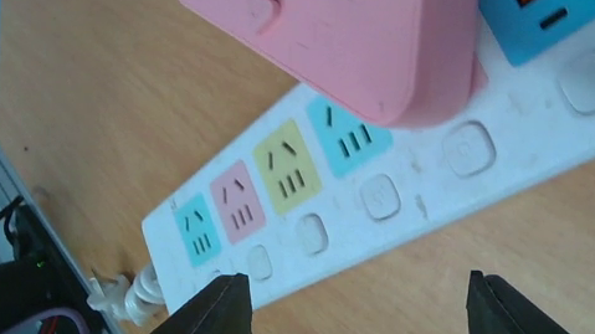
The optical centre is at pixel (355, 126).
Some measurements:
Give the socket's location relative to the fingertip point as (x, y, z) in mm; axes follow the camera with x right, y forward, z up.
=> (49, 50, 29)
